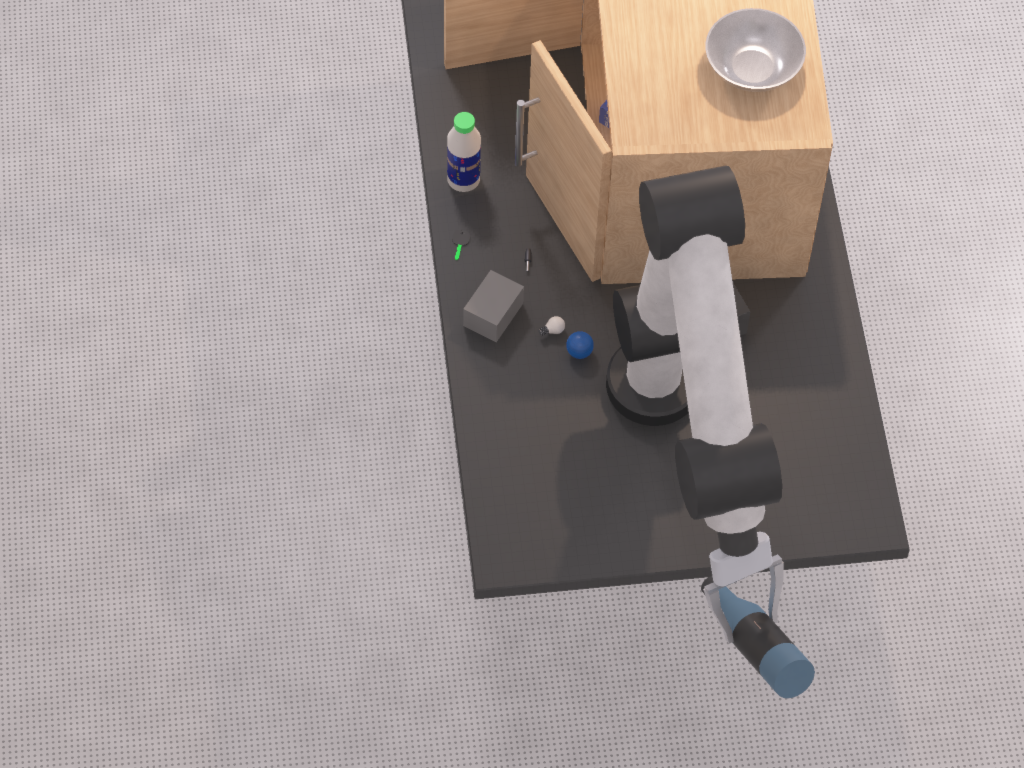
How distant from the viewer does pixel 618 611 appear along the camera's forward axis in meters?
4.707

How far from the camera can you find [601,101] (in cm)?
438.1

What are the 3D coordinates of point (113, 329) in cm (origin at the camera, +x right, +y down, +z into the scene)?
(-69.3, -9.5, 496.4)

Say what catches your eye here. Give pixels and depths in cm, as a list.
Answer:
- bowl (755, 49): 404.0 cm
- block (493, 306): 415.0 cm

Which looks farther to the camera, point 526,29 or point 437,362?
point 437,362

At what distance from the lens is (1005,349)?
4.983 m

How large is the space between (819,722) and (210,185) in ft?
4.813

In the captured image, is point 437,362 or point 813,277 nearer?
point 813,277

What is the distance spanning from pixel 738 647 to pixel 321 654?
3.514 ft

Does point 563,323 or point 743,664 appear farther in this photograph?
point 743,664

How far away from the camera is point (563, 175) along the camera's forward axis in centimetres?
415.1

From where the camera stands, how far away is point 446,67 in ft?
14.493

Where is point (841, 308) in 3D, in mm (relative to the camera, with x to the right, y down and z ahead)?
(486, -111, 4216)

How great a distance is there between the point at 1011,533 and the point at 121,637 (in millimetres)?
1491

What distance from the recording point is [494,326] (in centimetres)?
413.9

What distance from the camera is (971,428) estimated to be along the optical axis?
4900 mm

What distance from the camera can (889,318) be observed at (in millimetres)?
5010

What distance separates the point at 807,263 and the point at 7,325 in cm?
151.4
